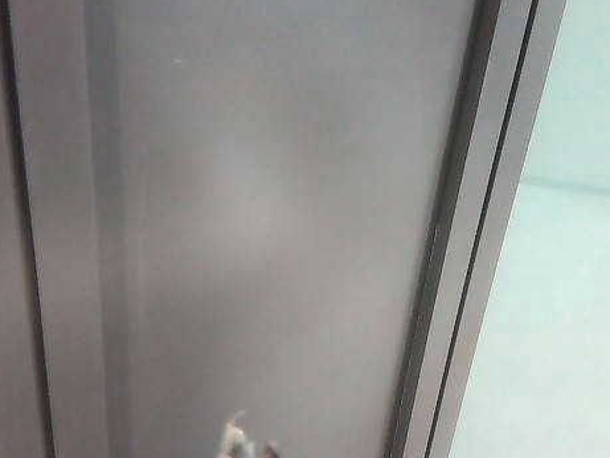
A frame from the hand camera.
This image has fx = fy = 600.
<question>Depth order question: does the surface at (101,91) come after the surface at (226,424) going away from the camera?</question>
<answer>no</answer>
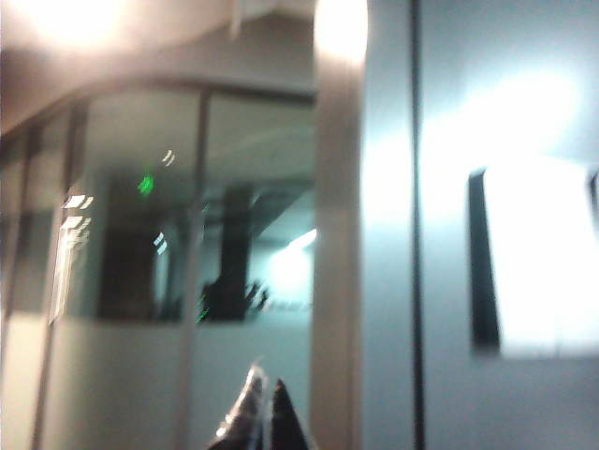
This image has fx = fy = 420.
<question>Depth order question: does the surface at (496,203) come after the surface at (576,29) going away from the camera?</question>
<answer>no</answer>
